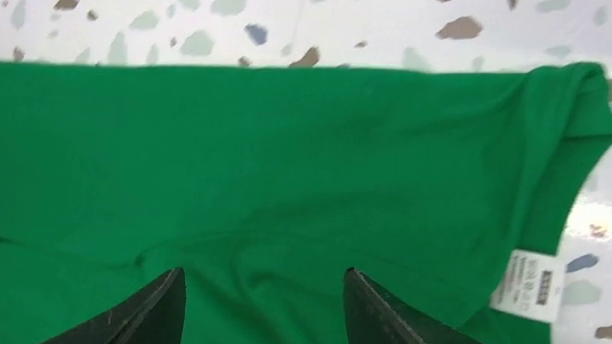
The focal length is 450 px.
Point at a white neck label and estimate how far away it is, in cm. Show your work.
Pixel: (537, 285)
Edges: (522, 316), (537, 254)
Size in the image = √((537 − 522)² + (316 − 254)²) = 64 px
Real size ≈ 3.1 cm
Distance = focal length × real size / size in the image = 450 × 3.1 / 64 = 21.8 cm
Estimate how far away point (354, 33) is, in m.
0.246
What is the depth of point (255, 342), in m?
0.252
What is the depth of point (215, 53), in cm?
27.0
